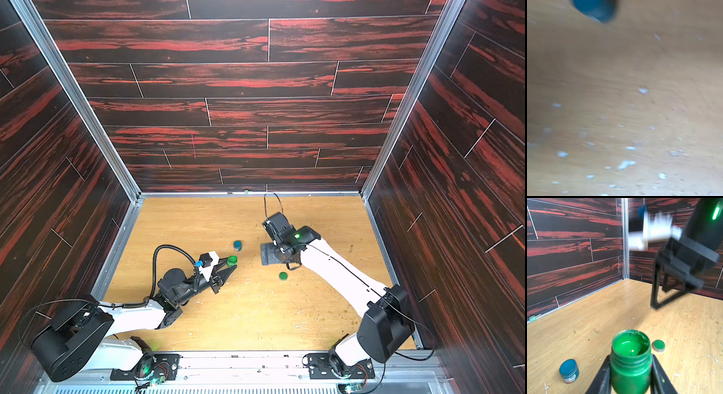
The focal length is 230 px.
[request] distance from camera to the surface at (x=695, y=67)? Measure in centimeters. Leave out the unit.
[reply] 24
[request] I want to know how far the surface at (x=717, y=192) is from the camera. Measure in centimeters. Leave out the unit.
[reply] 23
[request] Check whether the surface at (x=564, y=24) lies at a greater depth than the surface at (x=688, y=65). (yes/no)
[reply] Yes.
